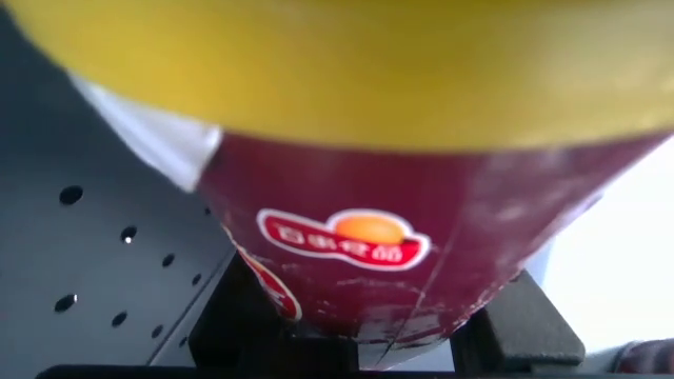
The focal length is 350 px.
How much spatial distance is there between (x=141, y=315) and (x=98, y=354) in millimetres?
17

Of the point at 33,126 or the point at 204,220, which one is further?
the point at 204,220

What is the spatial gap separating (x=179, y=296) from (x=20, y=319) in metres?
0.059

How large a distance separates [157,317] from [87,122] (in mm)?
88

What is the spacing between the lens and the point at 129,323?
127mm

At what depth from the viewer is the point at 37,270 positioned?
90 mm

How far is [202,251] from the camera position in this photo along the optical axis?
0.490 ft

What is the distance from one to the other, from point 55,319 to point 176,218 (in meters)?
0.045

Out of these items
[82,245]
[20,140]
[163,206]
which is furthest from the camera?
[163,206]

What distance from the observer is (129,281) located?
11.9 cm

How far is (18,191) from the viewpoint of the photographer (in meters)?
0.079

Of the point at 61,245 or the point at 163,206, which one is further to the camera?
the point at 163,206

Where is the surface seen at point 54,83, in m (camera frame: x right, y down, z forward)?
(-0.063, -0.024, 0.076)

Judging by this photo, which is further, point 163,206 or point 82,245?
point 163,206

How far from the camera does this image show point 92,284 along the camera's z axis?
107 millimetres

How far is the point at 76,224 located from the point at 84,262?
0.014 metres

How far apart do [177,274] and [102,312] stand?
30 millimetres

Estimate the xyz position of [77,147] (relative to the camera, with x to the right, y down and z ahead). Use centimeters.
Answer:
(-6.5, -1.1, 8.6)

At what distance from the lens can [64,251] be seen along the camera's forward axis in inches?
3.72

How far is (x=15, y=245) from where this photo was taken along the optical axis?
0.273 feet

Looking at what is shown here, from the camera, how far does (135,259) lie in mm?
118

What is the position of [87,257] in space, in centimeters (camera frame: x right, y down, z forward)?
(-7.4, 1.9, 10.2)

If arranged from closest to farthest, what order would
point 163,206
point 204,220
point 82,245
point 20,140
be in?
point 20,140
point 82,245
point 163,206
point 204,220
